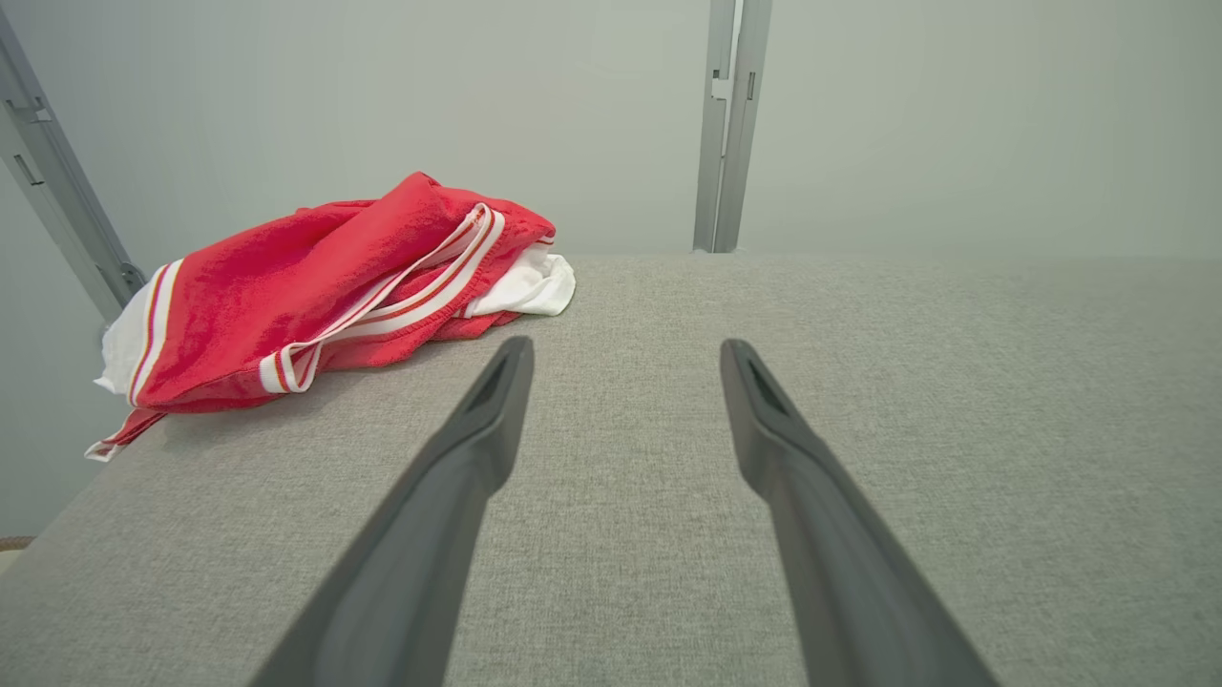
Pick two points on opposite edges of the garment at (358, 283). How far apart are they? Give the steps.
True span ≈ 32.3 cm
Endpoints: (106, 366), (549, 222)
Span in pixels = √((549 - 106)² + (366 - 222)²) = 466 px
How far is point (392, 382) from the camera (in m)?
0.291
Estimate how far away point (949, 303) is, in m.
0.351
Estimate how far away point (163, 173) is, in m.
0.716
